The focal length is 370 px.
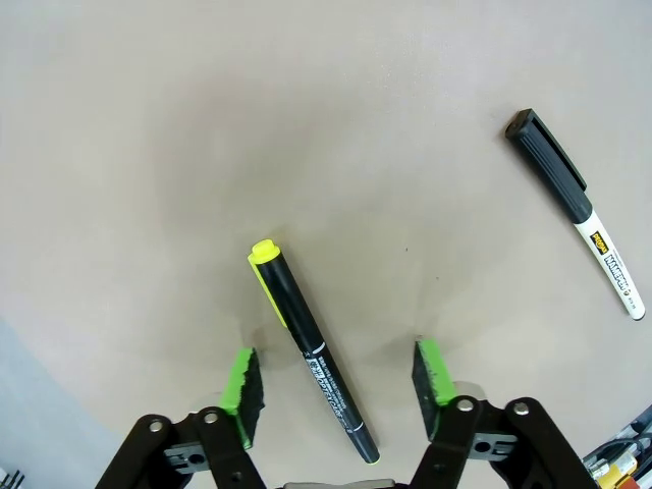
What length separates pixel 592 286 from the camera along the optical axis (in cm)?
14.6

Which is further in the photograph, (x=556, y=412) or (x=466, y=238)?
(x=556, y=412)

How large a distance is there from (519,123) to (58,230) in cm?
19.5

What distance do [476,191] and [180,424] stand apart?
0.13m

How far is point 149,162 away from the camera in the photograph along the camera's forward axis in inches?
5.00

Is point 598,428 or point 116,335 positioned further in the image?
point 598,428

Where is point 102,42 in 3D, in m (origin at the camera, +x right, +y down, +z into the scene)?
(-0.087, -0.080, 0.109)

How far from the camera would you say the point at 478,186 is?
0.13m

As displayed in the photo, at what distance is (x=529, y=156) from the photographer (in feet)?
0.39

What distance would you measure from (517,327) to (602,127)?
0.325ft

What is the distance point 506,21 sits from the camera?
108mm

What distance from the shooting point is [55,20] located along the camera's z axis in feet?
0.34

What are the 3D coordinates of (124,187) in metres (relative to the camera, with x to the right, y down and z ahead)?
(-0.079, -0.024, 0.130)

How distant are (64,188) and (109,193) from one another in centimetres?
2.5

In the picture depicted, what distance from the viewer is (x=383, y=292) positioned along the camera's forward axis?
14.6cm

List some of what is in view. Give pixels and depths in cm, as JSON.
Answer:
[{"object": "thin black pen", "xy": [311, 351], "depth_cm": 14.4}, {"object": "marker", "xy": [576, 213], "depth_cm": 12.5}]

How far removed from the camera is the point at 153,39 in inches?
4.35

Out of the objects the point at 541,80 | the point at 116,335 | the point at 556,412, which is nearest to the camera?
the point at 541,80
